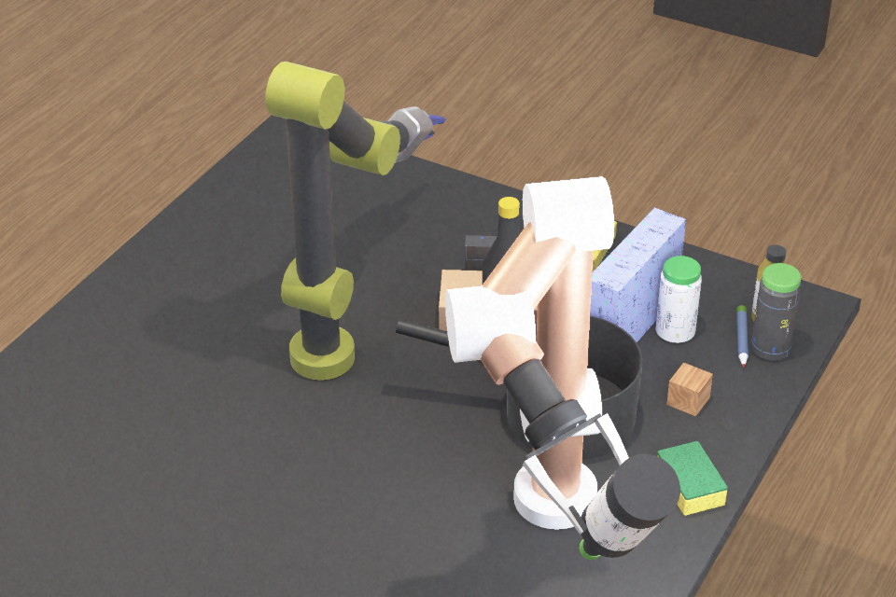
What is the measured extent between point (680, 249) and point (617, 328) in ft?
0.773

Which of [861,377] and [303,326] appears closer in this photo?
[303,326]

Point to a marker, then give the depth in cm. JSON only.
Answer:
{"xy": [742, 334], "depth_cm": 268.5}

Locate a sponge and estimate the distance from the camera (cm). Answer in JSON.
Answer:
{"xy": [695, 478], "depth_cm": 241.5}

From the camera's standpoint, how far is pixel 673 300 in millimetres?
2635

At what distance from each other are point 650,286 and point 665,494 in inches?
31.74

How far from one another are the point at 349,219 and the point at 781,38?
2534mm

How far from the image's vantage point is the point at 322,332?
2.594 m

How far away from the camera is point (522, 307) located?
2.059 metres

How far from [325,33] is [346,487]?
2.965 m

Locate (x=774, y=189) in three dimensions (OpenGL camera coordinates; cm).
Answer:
(87.6, 29.2, -457.0)

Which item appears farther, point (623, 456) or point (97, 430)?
point (97, 430)

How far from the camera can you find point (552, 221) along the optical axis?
6.801ft

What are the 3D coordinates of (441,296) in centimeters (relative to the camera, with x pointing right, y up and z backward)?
(-1.1, 0.4, -269.6)

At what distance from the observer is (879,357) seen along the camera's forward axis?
13.284ft

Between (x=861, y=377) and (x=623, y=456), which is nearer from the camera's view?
(x=623, y=456)

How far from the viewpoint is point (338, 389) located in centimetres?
261.6

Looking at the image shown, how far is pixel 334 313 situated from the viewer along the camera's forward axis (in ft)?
8.381

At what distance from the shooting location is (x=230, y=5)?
5.339 meters
